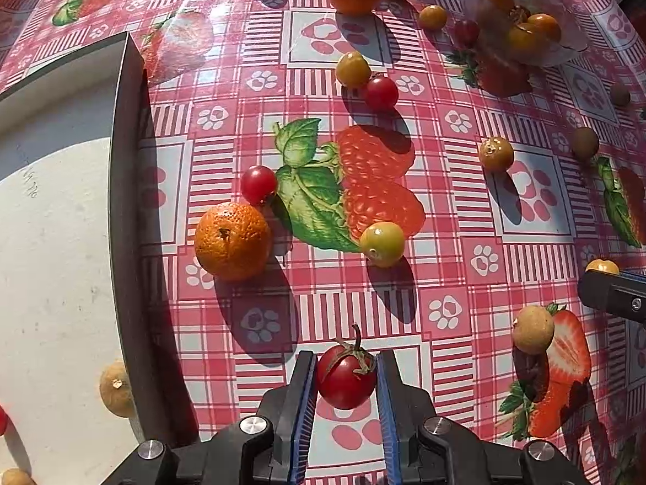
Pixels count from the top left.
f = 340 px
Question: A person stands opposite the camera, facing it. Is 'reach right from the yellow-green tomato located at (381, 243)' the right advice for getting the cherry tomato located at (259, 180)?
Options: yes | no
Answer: yes

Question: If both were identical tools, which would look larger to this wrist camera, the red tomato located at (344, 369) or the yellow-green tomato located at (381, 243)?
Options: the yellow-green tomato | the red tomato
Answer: the red tomato

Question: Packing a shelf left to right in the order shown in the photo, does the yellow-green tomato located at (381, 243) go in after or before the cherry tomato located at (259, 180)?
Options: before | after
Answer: after

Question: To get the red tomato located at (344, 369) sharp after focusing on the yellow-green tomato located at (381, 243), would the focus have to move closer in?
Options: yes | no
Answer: yes

